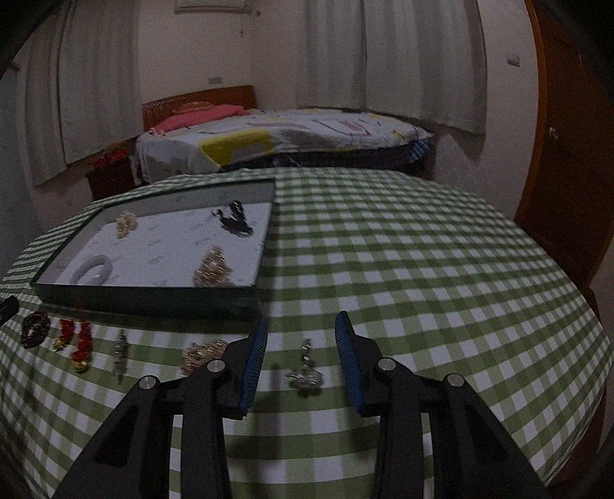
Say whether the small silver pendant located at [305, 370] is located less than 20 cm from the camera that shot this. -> yes
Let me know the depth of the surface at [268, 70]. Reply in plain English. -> Looks like 199.9 cm.
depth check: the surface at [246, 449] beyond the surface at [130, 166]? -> no
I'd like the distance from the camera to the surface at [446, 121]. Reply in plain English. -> Its depth is about 106.6 cm.
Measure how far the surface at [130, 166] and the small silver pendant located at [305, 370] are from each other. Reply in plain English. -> About 248.5 cm.
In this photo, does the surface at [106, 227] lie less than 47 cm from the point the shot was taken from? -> yes
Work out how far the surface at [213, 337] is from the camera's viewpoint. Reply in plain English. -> 15.4 cm from the camera.
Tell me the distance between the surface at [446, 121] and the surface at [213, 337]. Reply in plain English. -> Around 165.1 cm, point to point.
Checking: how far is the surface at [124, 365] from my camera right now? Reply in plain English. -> Around 12.7 cm.
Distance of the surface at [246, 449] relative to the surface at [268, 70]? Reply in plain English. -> Approximately 301.0 cm.
